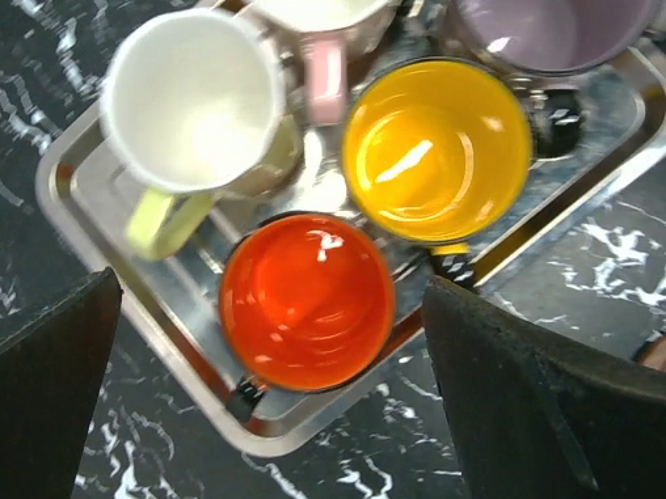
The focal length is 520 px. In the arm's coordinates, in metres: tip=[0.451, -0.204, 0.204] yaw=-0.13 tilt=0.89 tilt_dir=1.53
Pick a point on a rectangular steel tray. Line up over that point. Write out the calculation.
Rectangular steel tray: at (640, 118)
Spot straight below the gripper: (304, 255)
Offset right in the image: about 0.199 m
Offset up in the image: about 0.081 m
Image right, in the arm's axes = (cos(yaw), sin(yaw)) = (cos(-0.13), sin(-0.13)) = (0.992, -0.130)
Image up, in the arm's axes = (-sin(yaw), cos(yaw)) = (0.130, 0.992)
Move = offset right * image right + offset up * image up = 0.199 * (0.992, -0.130) + 0.081 * (0.130, 0.992) = (0.208, 0.054) m
Goal = tip + move = (0.451, -0.204) + (0.208, 0.054) = (0.659, -0.150) m
Length of the move = sqrt(0.208^2 + 0.054^2) = 0.215 m
Lined up already (within 0.02 m)? 0.215 >= 0.02, so no
